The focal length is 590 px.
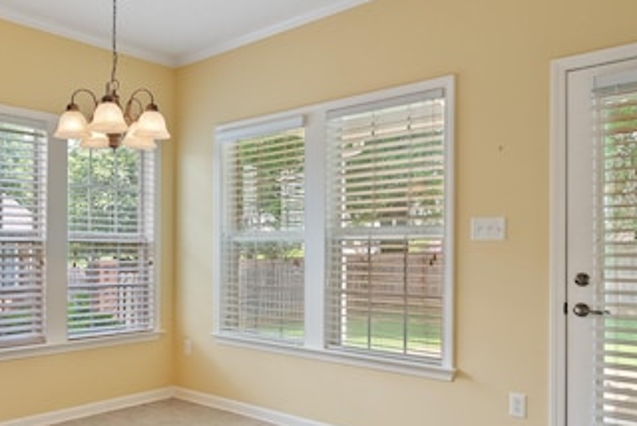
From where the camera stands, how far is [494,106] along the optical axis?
11.5 ft

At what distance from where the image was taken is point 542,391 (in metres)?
3.27

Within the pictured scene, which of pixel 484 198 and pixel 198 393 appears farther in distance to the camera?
pixel 198 393

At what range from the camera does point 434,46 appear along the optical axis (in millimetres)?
3728

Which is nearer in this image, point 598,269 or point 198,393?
point 598,269

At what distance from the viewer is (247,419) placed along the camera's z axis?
14.3 ft

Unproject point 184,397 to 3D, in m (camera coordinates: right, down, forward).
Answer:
(-1.14, 1.56, 4.83)

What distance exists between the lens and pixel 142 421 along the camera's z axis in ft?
13.5

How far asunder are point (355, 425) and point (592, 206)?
1.89 m

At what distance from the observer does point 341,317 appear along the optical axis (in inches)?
158

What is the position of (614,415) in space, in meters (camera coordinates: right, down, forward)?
(1.36, 0.97, 3.07)

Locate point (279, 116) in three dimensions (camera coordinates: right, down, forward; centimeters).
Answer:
(-30, -69, 433)

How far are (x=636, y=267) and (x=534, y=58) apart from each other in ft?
3.82

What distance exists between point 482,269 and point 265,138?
1846mm

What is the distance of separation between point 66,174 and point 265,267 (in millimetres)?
1634

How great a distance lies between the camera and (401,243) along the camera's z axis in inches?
149

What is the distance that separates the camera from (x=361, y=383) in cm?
388

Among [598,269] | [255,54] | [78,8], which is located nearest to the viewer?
[598,269]

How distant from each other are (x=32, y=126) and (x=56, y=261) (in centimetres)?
98

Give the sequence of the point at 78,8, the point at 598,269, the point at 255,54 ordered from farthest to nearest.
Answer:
the point at 255,54, the point at 78,8, the point at 598,269

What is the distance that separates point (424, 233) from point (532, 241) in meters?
0.59

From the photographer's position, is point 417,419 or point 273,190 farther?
point 273,190

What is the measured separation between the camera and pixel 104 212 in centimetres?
442
